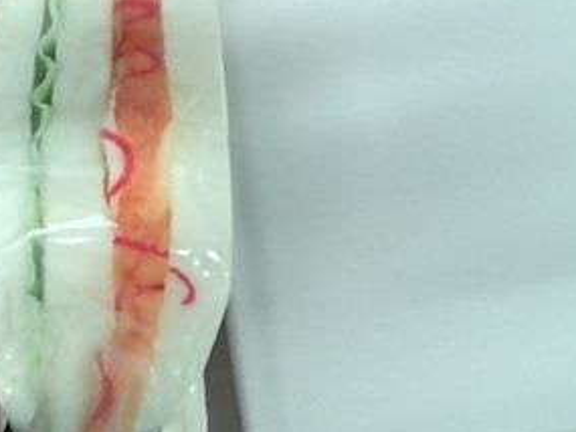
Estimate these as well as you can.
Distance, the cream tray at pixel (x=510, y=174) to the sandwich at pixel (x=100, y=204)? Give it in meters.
Estimated: 0.236m.
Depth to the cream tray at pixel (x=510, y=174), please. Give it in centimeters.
It's 34.2cm away.
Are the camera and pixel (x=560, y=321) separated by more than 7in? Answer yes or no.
yes
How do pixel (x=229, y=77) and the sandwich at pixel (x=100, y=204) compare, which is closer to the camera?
The sandwich at pixel (x=100, y=204) is closest.
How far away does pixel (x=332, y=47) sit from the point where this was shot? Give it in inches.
Around 12.1in.
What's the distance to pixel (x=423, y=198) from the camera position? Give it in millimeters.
About 337mm from the camera.
